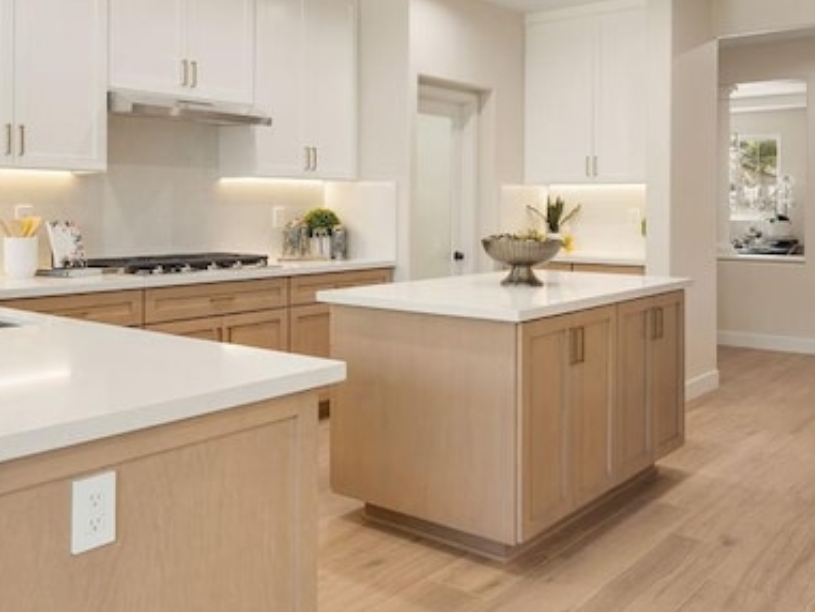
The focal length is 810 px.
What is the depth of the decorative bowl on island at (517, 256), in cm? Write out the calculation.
Endpoints: (481, 241), (563, 246)
True size: about 34.0 cm
Apparent size = sqrt((563 - 481)^2 + (246 - 241)^2) = 82 px
Distance from the camera = focal length * true size / apparent size = 810 * 34.0 / 82 = 335.9 cm
